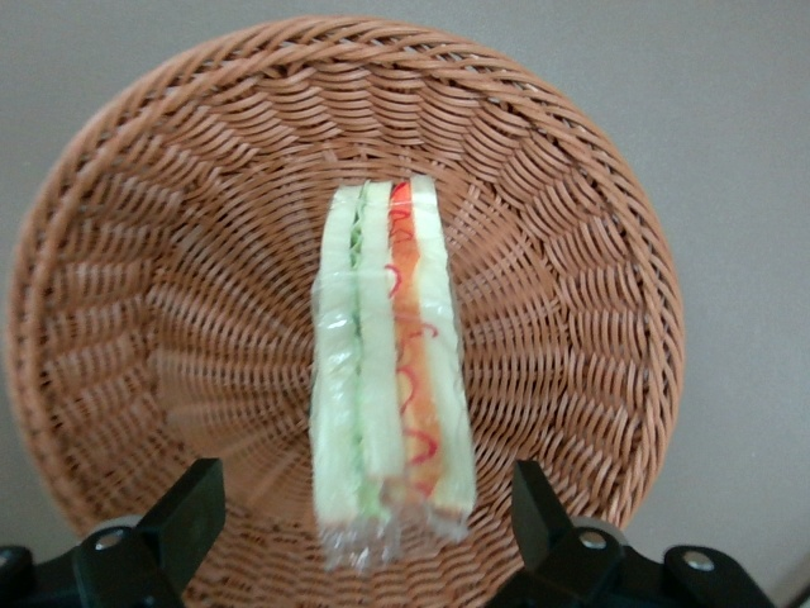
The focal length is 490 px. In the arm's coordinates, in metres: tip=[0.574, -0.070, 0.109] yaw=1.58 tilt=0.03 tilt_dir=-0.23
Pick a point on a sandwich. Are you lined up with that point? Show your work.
Sandwich: pixel (390, 367)
Spot straight below the gripper: (372, 467)
Offset right in the picture ~ 0.006 m
Offset up in the picture ~ 0.034 m
Picture right, in the arm's axes = (cos(yaw), sin(yaw)) = (cos(1.58), sin(1.58)) = (-0.009, 1.000)
Picture up, in the arm's axes = (-sin(yaw), cos(yaw)) = (-1.000, -0.009)
Move = offset right * picture right + offset up * picture up = 0.006 * (-0.009, 1.000) + 0.034 * (-1.000, -0.009) = (-0.034, 0.006) m
Goal = tip + move = (0.574, -0.070) + (-0.034, 0.006) = (0.540, -0.064) m
Length of the move = sqrt((-0.034)**2 + 0.006**2) = 0.035 m
Lined up (within 0.02 m)? 0.035 >= 0.02, so no
